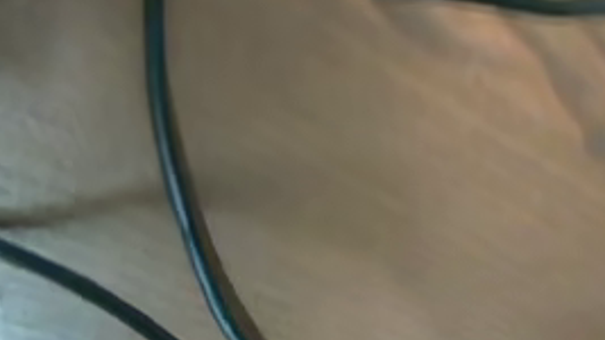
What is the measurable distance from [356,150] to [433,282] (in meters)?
0.058

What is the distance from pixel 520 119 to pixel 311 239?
0.232 ft

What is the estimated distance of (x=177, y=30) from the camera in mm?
172

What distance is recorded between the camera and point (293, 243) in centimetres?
20.8

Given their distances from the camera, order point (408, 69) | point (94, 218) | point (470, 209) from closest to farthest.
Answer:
point (94, 218) < point (408, 69) < point (470, 209)

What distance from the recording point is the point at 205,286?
0.659ft

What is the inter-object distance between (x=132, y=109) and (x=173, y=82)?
0.012m

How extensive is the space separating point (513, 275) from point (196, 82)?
0.131 meters

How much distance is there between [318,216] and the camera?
0.682 ft

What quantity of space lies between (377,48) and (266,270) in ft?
0.222

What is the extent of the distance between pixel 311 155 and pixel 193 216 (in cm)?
3.6

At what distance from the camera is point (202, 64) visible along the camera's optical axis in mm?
177

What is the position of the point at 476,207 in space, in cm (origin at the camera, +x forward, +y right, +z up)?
(23.0, 5.3, -1.2)

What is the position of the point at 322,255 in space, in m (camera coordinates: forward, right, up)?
(0.214, 0.005, -0.025)

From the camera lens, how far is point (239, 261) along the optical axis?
203 millimetres

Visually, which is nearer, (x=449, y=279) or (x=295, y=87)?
(x=295, y=87)

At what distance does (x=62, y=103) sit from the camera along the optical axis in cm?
16.7

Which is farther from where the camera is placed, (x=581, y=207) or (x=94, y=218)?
(x=581, y=207)

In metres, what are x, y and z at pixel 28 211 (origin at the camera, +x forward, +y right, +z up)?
(0.173, -0.067, -0.010)

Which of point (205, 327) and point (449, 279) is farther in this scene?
point (449, 279)

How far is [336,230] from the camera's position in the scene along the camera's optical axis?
21.2cm

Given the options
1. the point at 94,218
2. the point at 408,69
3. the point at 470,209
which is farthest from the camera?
the point at 470,209

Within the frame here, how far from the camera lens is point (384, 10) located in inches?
7.53
